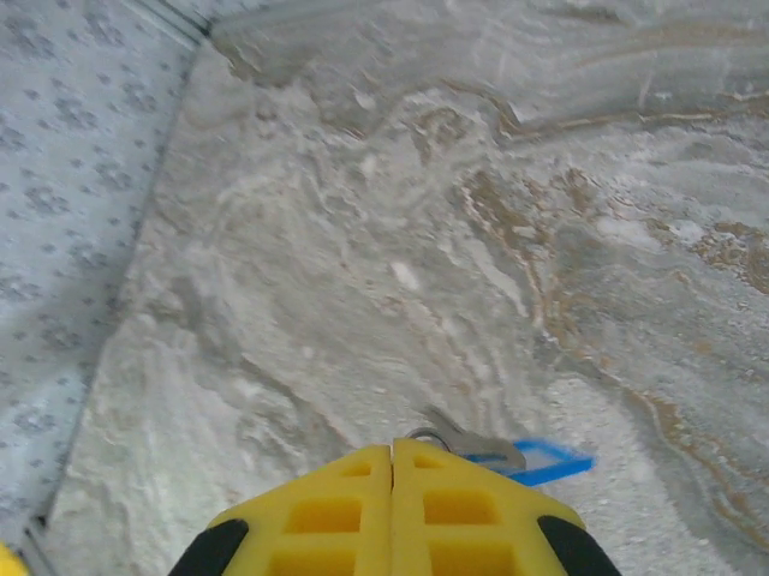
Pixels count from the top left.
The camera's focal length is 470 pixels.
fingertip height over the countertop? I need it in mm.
218 millimeters.
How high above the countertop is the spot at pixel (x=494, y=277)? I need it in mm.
0 millimeters.
